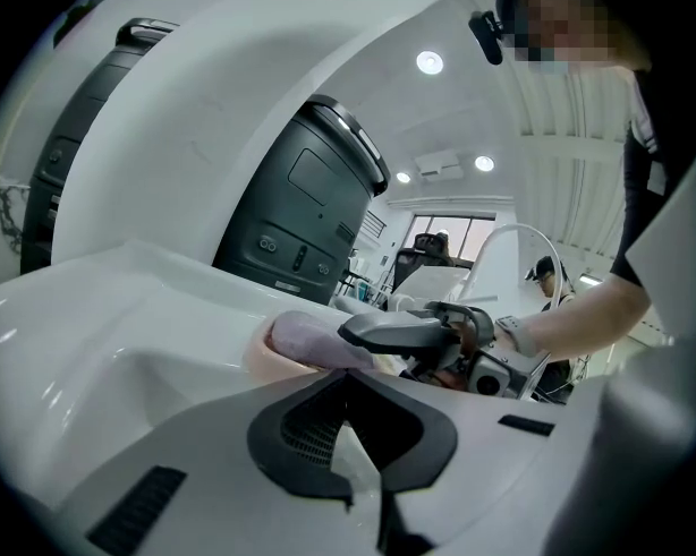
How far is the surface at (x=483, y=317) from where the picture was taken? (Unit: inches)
Roughly 5.1 in.
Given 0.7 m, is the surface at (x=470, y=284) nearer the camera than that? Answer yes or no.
yes
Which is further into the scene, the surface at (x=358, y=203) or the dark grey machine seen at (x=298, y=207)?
I'd go with the surface at (x=358, y=203).
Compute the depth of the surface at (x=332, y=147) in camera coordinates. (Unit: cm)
The surface at (x=332, y=147) sits about 48.5 cm away.
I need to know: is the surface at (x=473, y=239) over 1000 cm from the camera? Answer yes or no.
no
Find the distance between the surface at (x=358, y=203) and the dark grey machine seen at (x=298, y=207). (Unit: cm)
I'd say 27.3 cm.
